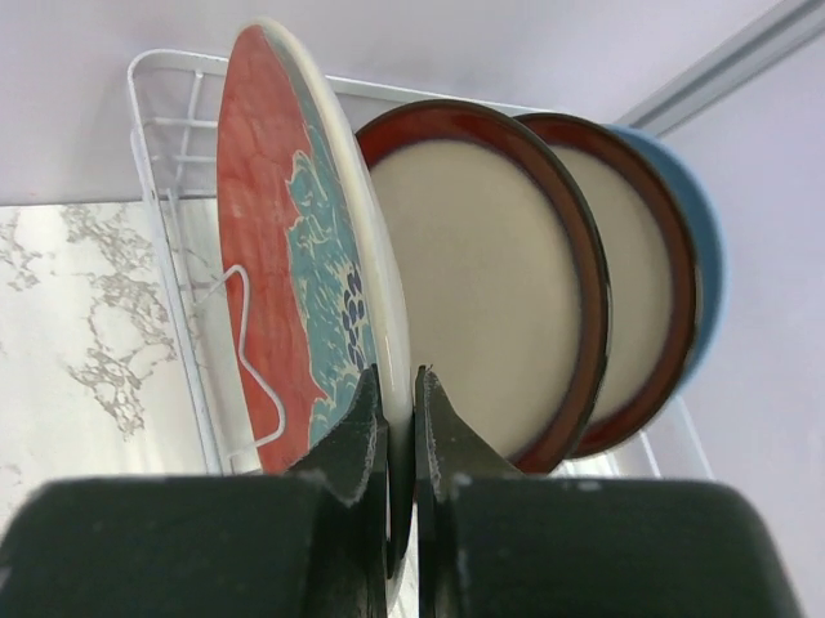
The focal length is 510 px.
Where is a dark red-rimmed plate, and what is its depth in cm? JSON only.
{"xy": [642, 228], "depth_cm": 25.1}
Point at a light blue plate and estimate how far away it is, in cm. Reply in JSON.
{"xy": [694, 202], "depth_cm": 26.5}
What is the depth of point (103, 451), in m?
0.26
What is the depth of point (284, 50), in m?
0.14
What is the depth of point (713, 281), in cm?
26.0
